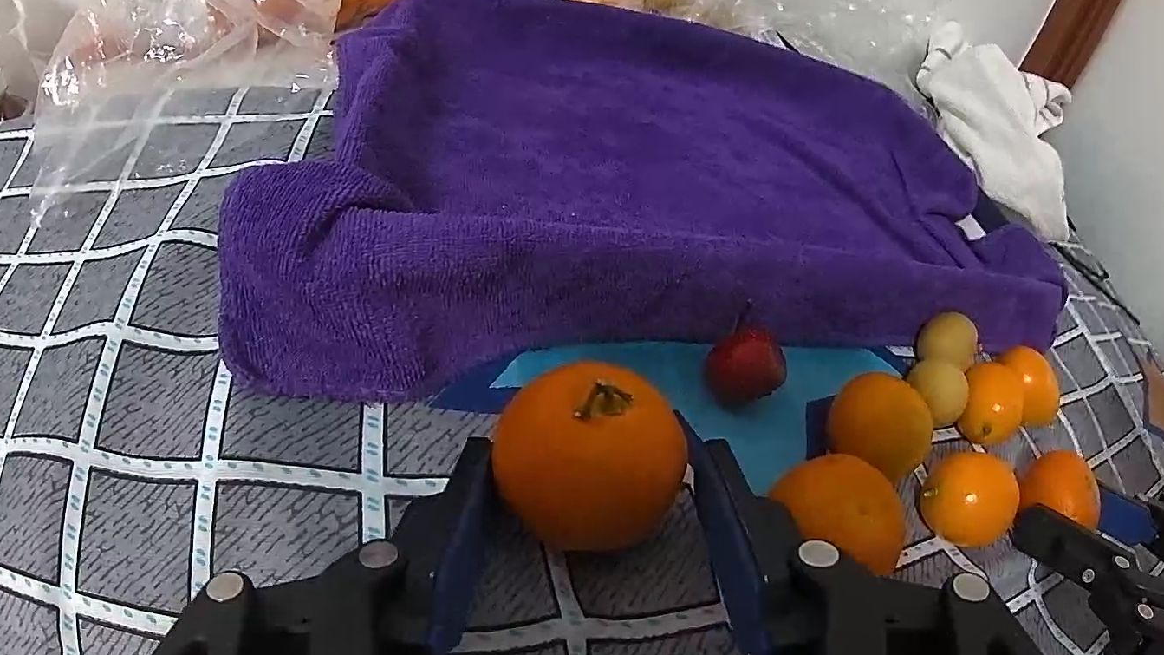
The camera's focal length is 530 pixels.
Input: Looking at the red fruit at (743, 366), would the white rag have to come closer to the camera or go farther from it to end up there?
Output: Closer
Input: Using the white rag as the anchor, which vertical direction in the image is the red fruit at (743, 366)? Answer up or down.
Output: Down
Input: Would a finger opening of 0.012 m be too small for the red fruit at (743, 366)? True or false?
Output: True
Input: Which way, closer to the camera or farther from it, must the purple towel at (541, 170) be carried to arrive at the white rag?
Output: Farther
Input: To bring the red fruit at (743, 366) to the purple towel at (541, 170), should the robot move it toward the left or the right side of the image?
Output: Left
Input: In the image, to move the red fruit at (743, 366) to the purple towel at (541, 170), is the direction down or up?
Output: Up
